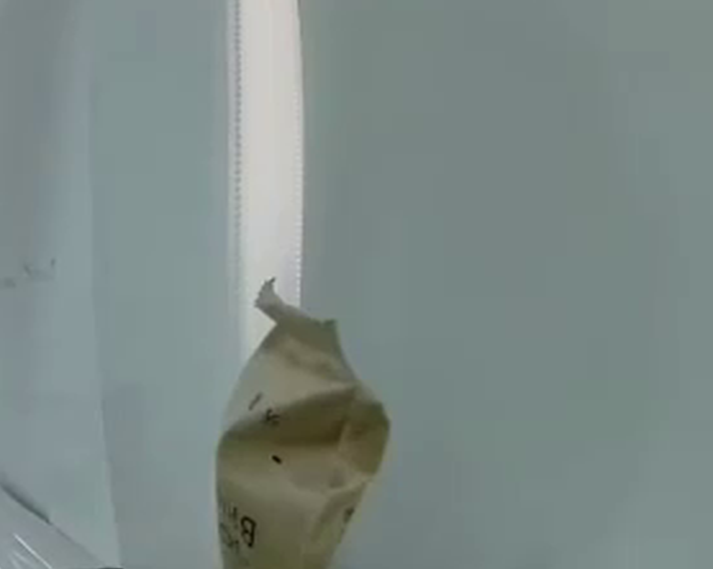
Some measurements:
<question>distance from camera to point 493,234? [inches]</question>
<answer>I'd say 9.8 inches.</answer>
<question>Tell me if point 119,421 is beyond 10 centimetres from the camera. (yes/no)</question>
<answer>Yes</answer>
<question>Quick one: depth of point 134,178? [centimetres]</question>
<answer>18.7 centimetres or so.</answer>
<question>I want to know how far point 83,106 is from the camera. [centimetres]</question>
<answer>16.6 centimetres.</answer>
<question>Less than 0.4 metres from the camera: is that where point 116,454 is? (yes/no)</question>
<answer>Yes</answer>
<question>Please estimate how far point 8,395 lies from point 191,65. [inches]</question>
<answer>11.0 inches or so.</answer>
